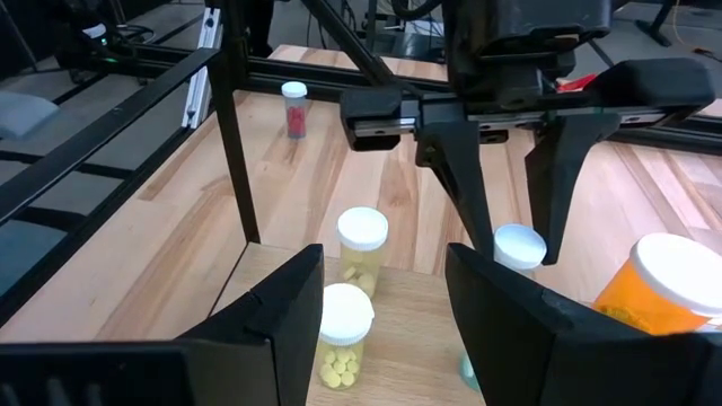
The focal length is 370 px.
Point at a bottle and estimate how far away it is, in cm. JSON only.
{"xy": [362, 227], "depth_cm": 19.0}
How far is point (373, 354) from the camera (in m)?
0.203
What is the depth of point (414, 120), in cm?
19.6
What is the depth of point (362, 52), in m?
0.459
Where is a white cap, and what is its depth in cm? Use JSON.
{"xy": [346, 316], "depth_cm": 15.2}
